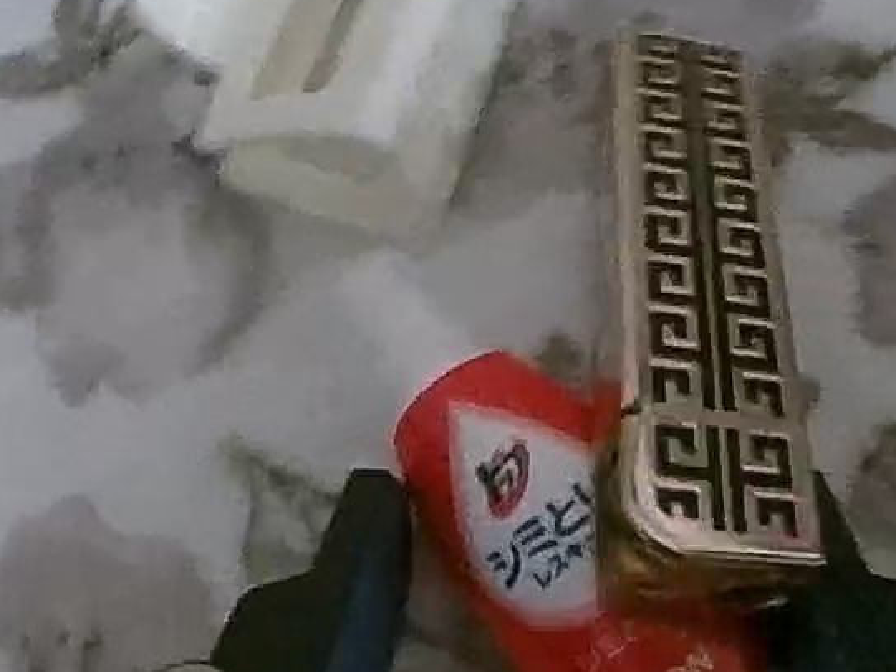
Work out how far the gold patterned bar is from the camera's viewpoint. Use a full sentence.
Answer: The gold patterned bar is at a depth of 0.099 m.
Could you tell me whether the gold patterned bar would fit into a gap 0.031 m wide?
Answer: yes
